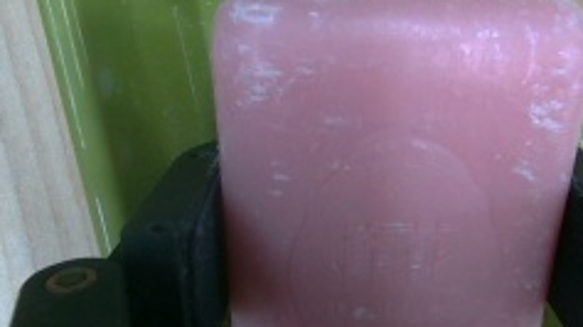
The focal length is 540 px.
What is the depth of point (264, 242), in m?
0.071
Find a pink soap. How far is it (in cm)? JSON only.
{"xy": [399, 94], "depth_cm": 6.3}
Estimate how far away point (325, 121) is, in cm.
6.5
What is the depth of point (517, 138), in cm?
6.4
